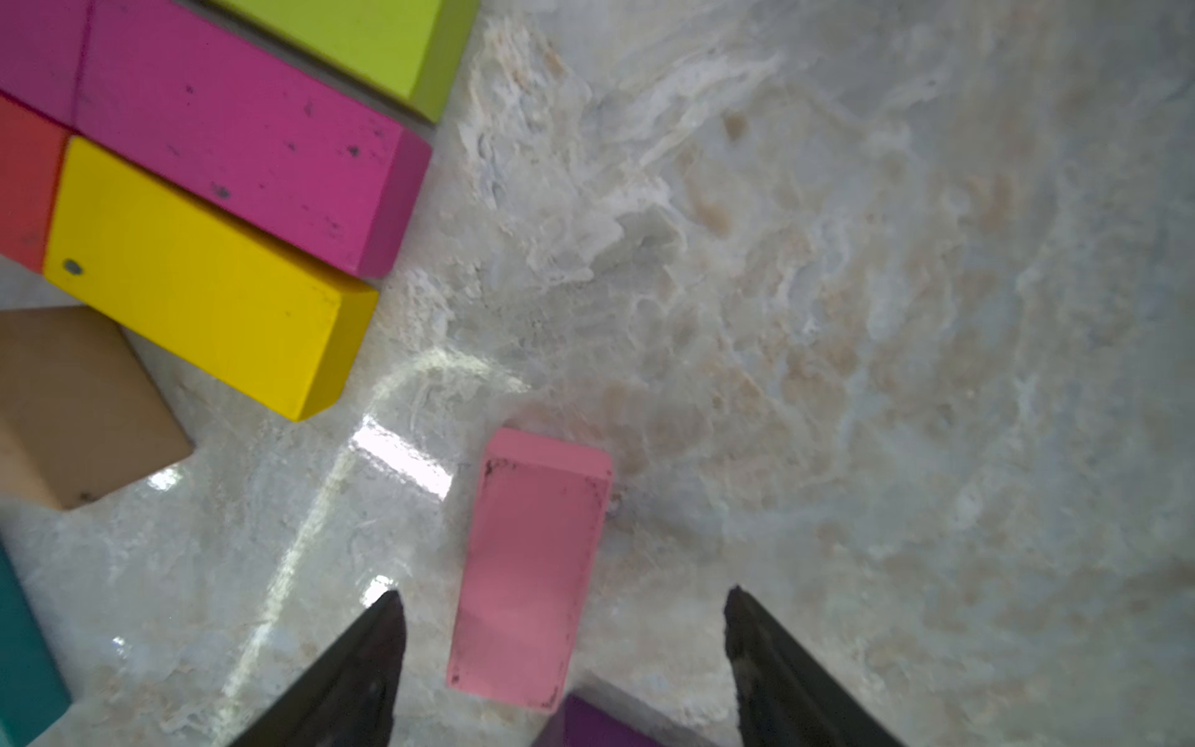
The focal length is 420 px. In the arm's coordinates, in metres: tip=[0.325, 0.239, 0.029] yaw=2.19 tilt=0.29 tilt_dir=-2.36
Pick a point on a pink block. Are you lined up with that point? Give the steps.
Pink block: pixel (529, 569)
Where the gripper would land: (574, 608)
Gap right in the picture ~ -0.010 m
Gap up in the picture ~ 0.008 m
Picture right, in the arm's axes = (cos(yaw), sin(yaw)) = (cos(2.19), sin(2.19)) = (-0.580, 0.814)
Picture up, in the arm's axes = (-sin(yaw), cos(yaw)) = (-0.814, -0.580)
Move = gap right * picture right + gap up * picture up = -0.010 * (-0.580, 0.814) + 0.008 * (-0.814, -0.580) = (-0.001, -0.013) m
New position = tip + move = (0.325, 0.239) + (-0.001, -0.013) = (0.324, 0.226) m
Length of the move = sqrt((-0.001)**2 + (-0.013)**2) = 0.013 m
Lined up (within 0.02 m)? 0.013 < 0.02, so yes
